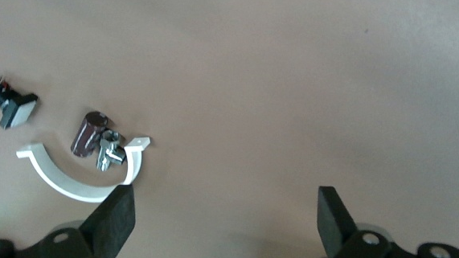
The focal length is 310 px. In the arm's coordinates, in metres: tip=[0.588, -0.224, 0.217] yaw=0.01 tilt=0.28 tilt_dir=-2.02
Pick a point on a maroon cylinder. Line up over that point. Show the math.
Maroon cylinder: at (95, 121)
Spot straight below the gripper: (259, 76)
Error right in the picture ≈ -0.215 m
Error up in the picture ≈ -0.062 m
Picture right, in the arm's axes = (cos(yaw), sin(yaw)) = (cos(0.01), sin(0.01)) = (1.000, 0.010)
Picture up, in the arm's axes = (-sin(yaw), cos(yaw)) = (-0.010, 1.000)
Move = error right * picture right + error up * picture up = -0.215 * (1.000, 0.010) + (-0.062) * (-0.010, 1.000) = (-0.214, -0.064) m
New position = tip + move = (0.588, -0.224) + (-0.214, -0.064) = (0.374, -0.288) m
Length of the move = sqrt((-0.214)^2 + (-0.064)^2) = 0.223 m
Lined up to begin with (within 0.02 m)? 0.223 >= 0.02, so no
